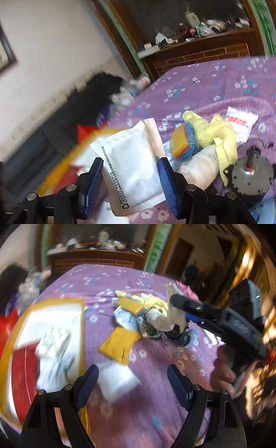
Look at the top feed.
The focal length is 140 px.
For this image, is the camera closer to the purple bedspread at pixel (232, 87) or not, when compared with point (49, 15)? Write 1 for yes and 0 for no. 1
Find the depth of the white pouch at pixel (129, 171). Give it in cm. That's 10.9 centimetres.
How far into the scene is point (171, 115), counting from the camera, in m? Estimated at 0.376 metres.
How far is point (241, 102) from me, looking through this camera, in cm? I'd estimate 27.6 centimetres.
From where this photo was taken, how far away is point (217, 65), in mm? Point (217, 65) sits about 552 millimetres away.
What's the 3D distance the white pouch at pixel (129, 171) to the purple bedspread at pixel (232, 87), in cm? My estimate is 42.2 centimetres.
